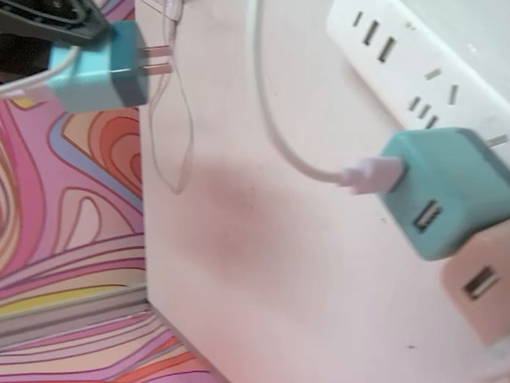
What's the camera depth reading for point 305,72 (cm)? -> 29.4 cm.
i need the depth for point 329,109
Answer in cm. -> 27.6 cm.
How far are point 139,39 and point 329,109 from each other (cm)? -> 12.2 cm.
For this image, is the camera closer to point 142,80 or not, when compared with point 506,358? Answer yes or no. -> No.
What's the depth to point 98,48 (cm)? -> 24.0 cm.
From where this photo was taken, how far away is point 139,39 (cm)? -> 24.5 cm.
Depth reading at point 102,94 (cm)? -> 24.2 cm.
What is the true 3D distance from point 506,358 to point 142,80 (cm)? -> 21.4 cm.
